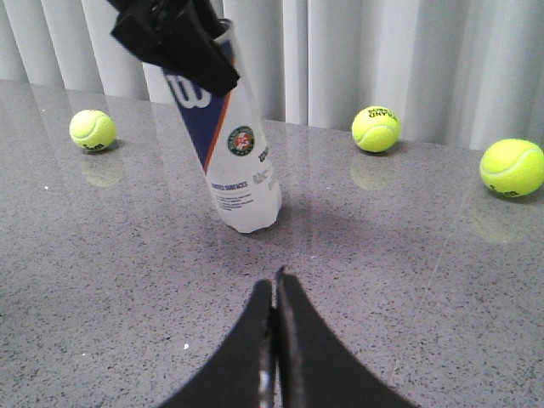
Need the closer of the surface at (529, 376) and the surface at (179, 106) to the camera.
surface at (529, 376)

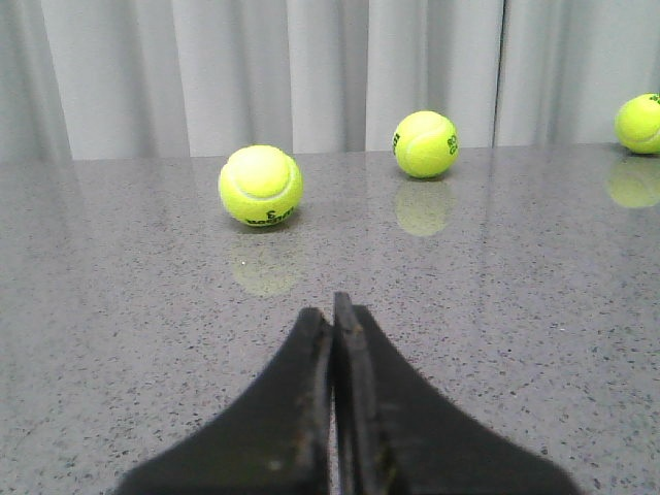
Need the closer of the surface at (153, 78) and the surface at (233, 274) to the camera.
surface at (233, 274)

